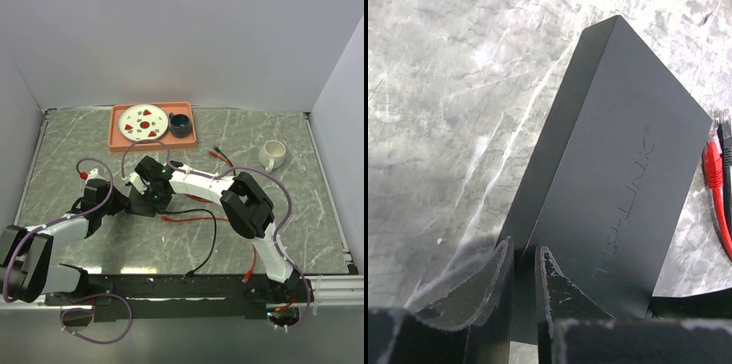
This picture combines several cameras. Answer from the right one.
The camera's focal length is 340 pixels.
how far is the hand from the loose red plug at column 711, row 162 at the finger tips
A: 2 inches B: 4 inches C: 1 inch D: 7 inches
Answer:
D
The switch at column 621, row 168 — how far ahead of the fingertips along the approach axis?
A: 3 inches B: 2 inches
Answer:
B
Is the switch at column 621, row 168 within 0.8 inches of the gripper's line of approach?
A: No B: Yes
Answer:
A
